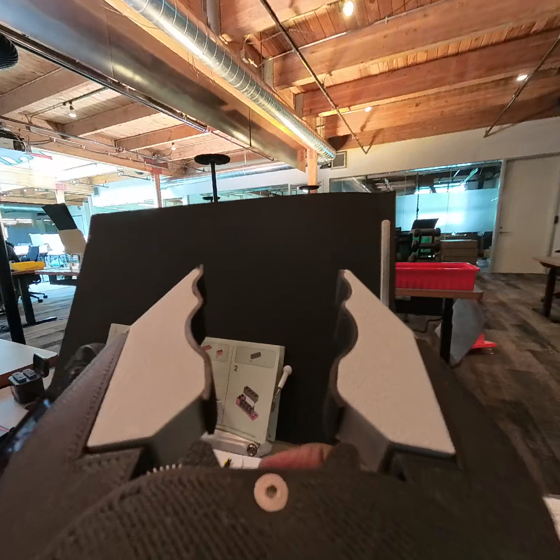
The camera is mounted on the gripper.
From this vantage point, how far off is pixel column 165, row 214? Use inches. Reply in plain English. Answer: Pixel column 165, row 214 has a depth from the camera of 16.3 in.
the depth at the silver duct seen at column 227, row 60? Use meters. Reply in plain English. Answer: The camera sees the silver duct seen at column 227, row 60 at a depth of 2.876 m.
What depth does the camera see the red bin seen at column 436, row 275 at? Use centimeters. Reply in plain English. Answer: Along the camera's viewing axis, the red bin seen at column 436, row 275 is 140.0 cm out.
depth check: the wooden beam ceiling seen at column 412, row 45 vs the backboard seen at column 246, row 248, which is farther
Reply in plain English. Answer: Comparing the backboard seen at column 246, row 248 and the wooden beam ceiling seen at column 412, row 45, the more distant object is the wooden beam ceiling.
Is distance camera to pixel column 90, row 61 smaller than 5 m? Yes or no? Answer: yes
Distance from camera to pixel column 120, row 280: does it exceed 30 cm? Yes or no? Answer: yes
